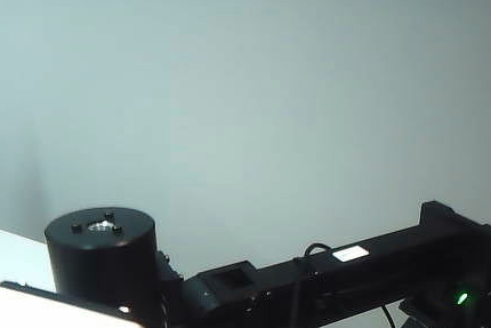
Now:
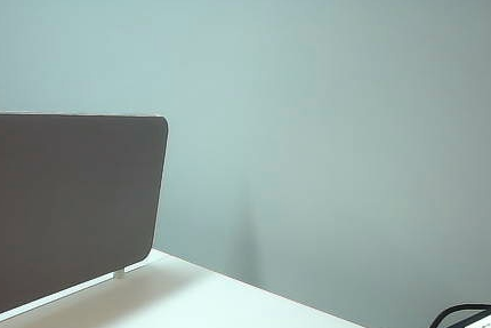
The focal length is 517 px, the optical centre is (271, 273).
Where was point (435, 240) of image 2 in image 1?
[232, 198]
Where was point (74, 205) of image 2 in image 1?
out of view
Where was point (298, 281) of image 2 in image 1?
hidden
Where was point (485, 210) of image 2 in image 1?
[275, 172]
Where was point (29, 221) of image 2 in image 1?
out of view
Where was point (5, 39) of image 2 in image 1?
out of view
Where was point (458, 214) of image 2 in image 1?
[252, 174]
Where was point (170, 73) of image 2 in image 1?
out of view
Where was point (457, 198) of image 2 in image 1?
[251, 158]
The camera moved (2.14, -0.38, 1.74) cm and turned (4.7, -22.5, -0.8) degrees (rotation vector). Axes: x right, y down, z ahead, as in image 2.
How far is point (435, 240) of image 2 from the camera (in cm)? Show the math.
Same point in image 1: (232, 198)
Lens distortion: small
Corrected for the turn = (232, 198) rotated by (-4.7, 22.5, 0.8) degrees = (441, 240)
Disparity in x = 441 - 435 = 6 px, too small to triangulate
Depth ≈ 122.8 cm
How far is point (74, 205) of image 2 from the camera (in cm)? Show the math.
Same point in image 1: out of view, so can't triangulate
Depth ≈ 90.8 cm
